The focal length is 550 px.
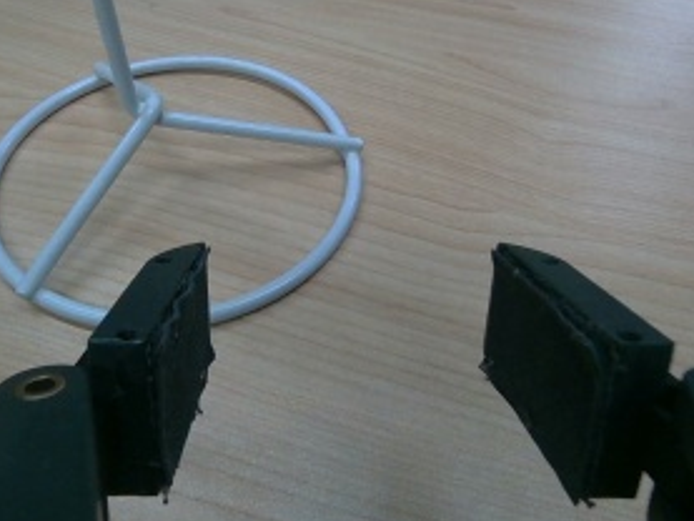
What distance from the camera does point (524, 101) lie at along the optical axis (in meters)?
0.234

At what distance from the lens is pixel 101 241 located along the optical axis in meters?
0.172

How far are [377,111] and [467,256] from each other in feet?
0.257

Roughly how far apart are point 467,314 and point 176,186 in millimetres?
108

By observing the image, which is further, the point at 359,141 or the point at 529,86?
the point at 529,86

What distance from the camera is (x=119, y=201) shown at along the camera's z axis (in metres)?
0.183

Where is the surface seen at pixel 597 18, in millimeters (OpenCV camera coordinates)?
(126, -122, 282)

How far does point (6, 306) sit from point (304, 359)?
0.091 metres

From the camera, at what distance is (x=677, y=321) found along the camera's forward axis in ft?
0.563

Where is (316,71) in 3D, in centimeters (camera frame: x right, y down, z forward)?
(-1.4, -8.3, 23.8)

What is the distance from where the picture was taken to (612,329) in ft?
0.245

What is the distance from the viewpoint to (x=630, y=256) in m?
0.186

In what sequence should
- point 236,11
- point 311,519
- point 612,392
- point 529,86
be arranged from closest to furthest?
point 612,392
point 311,519
point 529,86
point 236,11

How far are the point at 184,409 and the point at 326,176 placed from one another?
13.0 centimetres

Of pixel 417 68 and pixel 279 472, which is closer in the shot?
pixel 279 472

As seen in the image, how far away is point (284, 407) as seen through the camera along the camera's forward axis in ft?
0.472

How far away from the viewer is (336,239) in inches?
6.92

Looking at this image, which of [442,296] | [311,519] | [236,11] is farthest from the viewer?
[236,11]

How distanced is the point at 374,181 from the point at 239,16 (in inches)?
5.08

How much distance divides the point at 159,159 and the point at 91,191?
0.138 feet

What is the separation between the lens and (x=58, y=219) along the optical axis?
0.576 feet

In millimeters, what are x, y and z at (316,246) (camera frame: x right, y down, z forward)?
(-10, -4, 173)

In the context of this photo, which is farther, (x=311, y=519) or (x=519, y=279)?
(x=311, y=519)
